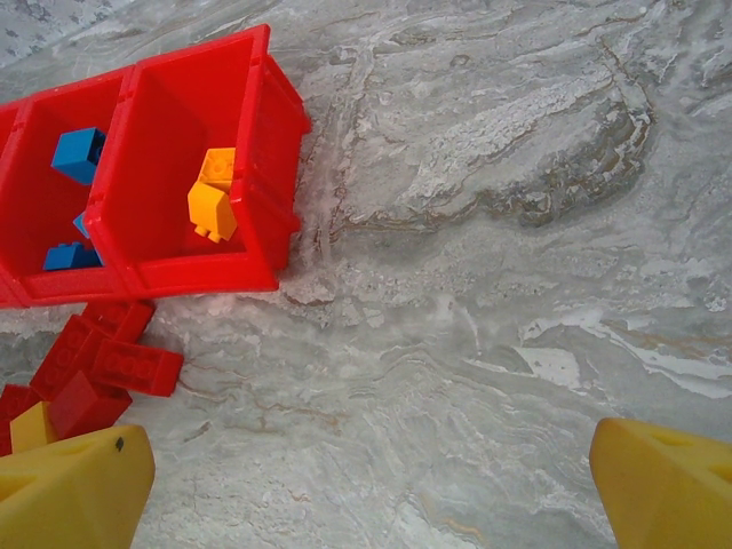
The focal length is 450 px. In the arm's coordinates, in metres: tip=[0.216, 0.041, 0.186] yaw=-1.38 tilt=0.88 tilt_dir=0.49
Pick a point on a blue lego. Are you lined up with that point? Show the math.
Blue lego: pixel (77, 154)
Where the gripper would land if it went straight down: (481, 450)
Gap right in the image: about -0.283 m
Gap up in the image: about 0.226 m
Image right, in the arm's axes = (cos(yaw), sin(yaw)) = (cos(-1.38), sin(-1.38)) = (0.190, -0.982)
Image up, in the arm's axes = (-sin(yaw), cos(yaw)) = (0.982, 0.190)
Move = gap right * image right + gap up * image up = -0.283 * (0.190, -0.982) + 0.226 * (0.982, 0.190) = (0.168, 0.321) m
New position = tip + move = (0.216, 0.041) + (0.168, 0.321) = (0.384, 0.362) m
Length of the move = sqrt(0.168^2 + 0.321^2) = 0.362 m
Lined up (within 0.02 m)? 0.362 >= 0.02, so no
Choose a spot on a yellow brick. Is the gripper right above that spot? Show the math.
Yellow brick: pixel (31, 429)
Where the gripper would land if it went straight down: (481, 450)
Gap right in the image: about -0.314 m
Gap up in the image: about 0.020 m
Image right, in the arm's axes = (cos(yaw), sin(yaw)) = (cos(-1.38), sin(-1.38)) = (0.190, -0.982)
Image up, in the arm's axes = (-sin(yaw), cos(yaw)) = (0.982, 0.190)
Move = gap right * image right + gap up * image up = -0.314 * (0.190, -0.982) + 0.020 * (0.982, 0.190) = (-0.040, 0.312) m
New position = tip + move = (0.216, 0.041) + (-0.040, 0.312) = (0.176, 0.353) m
Length of the move = sqrt((-0.040)^2 + 0.312^2) = 0.315 m
Lined up (within 0.02 m)? 0.315 >= 0.02, so no
